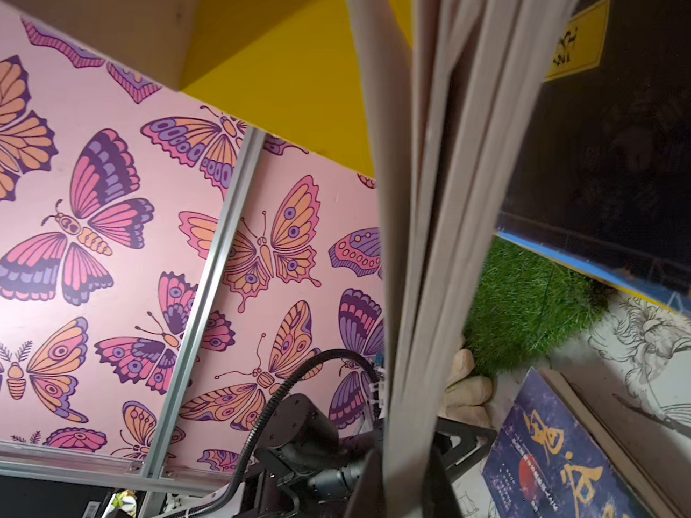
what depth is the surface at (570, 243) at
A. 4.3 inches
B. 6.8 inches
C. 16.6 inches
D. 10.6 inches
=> B
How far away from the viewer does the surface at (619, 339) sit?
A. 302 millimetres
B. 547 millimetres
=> A
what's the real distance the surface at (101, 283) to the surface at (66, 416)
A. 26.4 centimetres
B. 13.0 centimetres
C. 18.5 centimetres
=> A
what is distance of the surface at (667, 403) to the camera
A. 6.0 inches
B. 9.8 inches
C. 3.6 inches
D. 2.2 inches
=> B
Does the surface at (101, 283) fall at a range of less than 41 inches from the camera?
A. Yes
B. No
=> A
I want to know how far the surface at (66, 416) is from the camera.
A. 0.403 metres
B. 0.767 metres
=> B
